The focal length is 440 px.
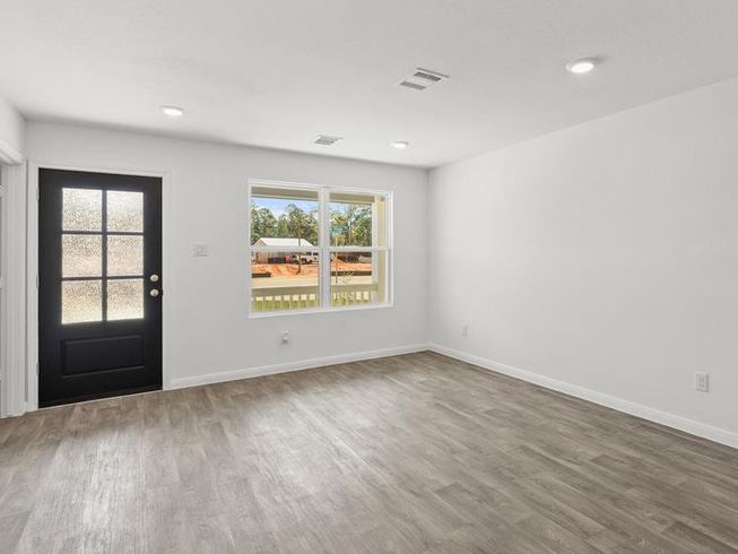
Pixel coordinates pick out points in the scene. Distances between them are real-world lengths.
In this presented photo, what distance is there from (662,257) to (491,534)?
248 centimetres

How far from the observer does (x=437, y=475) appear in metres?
2.67

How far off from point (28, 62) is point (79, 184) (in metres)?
1.58

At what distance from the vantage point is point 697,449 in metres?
2.80

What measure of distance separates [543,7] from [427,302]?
4.42 metres

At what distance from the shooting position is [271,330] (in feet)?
16.8

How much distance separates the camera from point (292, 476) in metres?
2.77

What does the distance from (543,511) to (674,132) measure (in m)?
2.84

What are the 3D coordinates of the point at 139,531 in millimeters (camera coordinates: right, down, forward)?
(-1080, 1218, 2301)

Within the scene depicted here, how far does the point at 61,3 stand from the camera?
2.23m

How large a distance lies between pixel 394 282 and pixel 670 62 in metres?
3.91

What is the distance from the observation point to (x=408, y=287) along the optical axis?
19.5 ft

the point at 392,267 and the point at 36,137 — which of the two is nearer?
the point at 36,137

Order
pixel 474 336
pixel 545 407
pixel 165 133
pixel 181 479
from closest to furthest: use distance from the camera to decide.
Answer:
pixel 181 479 < pixel 545 407 < pixel 165 133 < pixel 474 336

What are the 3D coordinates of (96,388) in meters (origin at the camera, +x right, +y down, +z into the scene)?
(-2.48, 1.02, 4.44)

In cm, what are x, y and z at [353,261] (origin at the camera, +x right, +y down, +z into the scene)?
(-18, -21, 589)

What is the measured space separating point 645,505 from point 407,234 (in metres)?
4.20

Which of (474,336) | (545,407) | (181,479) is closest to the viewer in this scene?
(181,479)

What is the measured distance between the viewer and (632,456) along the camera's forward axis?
2.76 meters

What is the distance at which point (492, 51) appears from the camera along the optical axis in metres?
2.47

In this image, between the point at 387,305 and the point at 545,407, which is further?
the point at 387,305

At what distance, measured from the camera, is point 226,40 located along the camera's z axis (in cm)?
250

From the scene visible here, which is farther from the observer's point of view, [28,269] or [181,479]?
[28,269]
